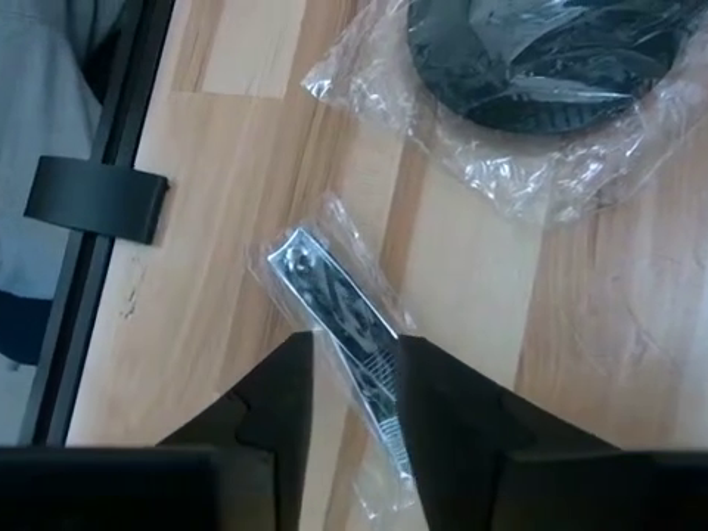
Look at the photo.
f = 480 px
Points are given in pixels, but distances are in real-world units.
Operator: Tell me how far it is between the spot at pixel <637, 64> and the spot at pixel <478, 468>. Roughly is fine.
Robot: 0.12 meters
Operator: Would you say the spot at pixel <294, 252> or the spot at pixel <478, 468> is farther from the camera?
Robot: I'd go with the spot at pixel <294, 252>.
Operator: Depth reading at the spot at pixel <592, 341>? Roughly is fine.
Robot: 0.13 meters, roughly.
